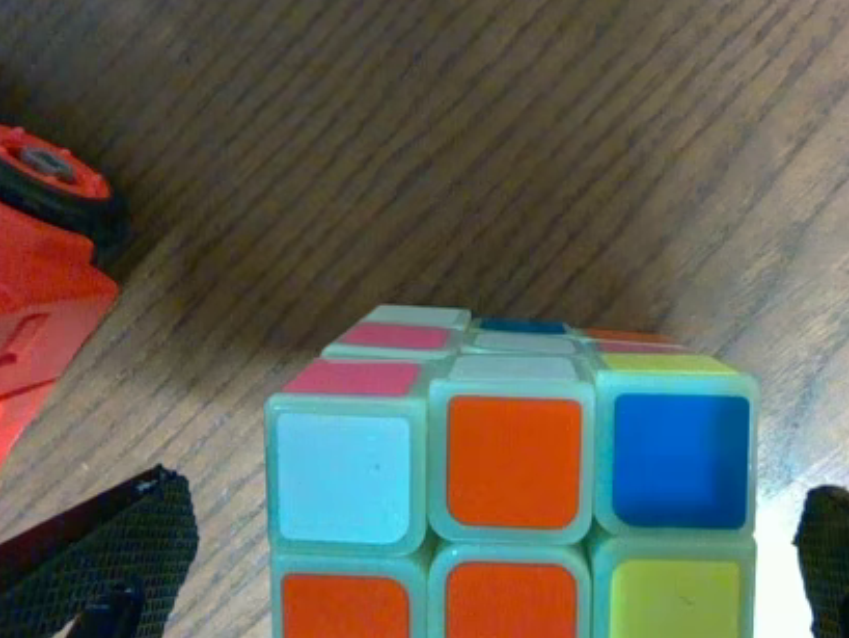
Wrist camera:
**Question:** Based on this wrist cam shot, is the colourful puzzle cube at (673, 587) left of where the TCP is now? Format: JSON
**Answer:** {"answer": false}

